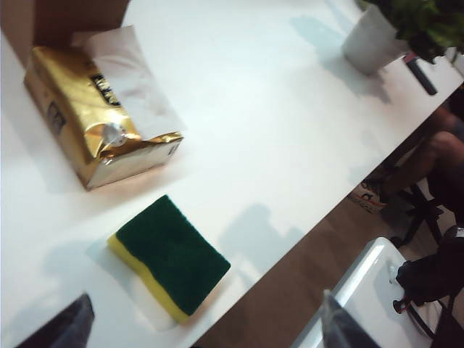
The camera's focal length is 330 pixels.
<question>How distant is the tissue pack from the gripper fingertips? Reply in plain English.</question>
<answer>Right now, the tissue pack is 25.3 cm from the gripper tips.</answer>
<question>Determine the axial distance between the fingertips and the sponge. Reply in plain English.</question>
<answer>In the pointing direction, the distance still to close between the jaws and the sponge is 16.3 cm.</answer>
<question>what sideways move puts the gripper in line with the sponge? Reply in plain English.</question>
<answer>Compared with the fingertips, the sponge sits off to the side by 4.8 cm left.</answer>
